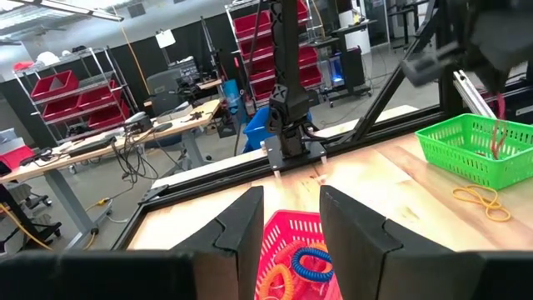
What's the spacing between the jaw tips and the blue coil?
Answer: 21.6 cm
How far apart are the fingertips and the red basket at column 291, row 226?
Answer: 26.8 cm
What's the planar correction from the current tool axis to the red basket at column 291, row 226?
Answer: right 2.0 cm, down 16.2 cm
